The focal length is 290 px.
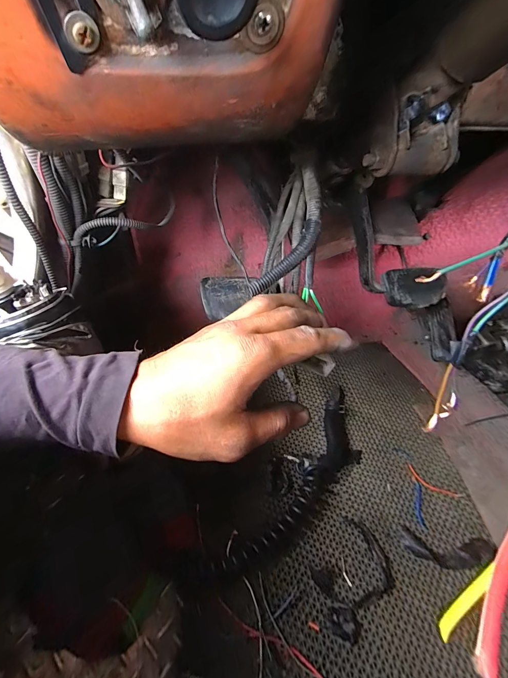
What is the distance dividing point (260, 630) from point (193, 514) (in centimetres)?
11.6

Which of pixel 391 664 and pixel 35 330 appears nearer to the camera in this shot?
pixel 35 330

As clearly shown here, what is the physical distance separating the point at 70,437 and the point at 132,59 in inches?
7.86

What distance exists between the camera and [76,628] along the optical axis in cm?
31.3

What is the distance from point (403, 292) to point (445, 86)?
26.5 centimetres

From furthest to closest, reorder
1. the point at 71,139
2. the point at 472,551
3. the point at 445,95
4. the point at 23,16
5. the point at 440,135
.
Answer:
the point at 472,551 > the point at 440,135 > the point at 445,95 > the point at 71,139 > the point at 23,16

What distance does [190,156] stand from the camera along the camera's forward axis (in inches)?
17.26

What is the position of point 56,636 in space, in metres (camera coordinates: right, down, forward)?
(-0.195, 0.280, 0.308)

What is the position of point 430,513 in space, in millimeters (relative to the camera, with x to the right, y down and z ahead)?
(209, 203, 431)

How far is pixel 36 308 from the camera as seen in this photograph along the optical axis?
8.72 inches

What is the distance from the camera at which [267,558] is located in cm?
37.0

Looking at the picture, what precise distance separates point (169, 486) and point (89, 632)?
13.9 centimetres

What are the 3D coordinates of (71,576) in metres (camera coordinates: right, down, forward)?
(-0.203, 0.250, 0.337)

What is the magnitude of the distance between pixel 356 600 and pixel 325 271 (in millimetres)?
462

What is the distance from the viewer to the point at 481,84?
243 mm

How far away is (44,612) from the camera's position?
0.32 metres

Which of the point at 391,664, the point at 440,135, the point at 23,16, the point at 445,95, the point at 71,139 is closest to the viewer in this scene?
the point at 23,16

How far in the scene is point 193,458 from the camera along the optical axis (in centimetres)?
18.8

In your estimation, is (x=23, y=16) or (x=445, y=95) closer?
(x=23, y=16)

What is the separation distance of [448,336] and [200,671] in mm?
508

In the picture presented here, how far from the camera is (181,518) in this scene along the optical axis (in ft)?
1.23

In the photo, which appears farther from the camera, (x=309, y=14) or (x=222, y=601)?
(x=222, y=601)

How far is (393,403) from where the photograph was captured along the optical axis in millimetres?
519
